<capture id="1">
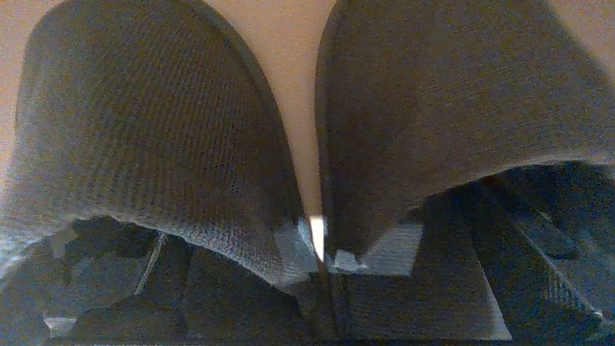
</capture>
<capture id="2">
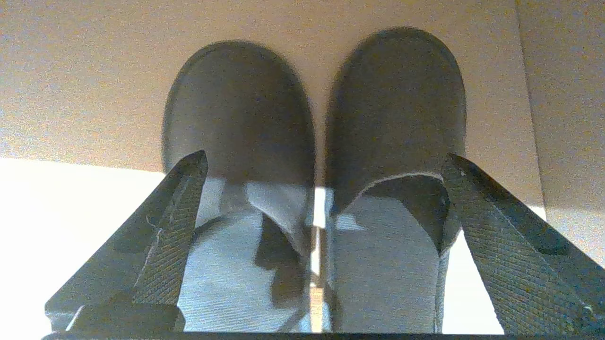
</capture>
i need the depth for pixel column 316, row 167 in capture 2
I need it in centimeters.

24.5

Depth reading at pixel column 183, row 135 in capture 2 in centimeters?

21.5

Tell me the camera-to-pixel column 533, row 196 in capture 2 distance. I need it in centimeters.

25.2

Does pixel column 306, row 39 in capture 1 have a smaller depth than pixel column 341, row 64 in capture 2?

yes

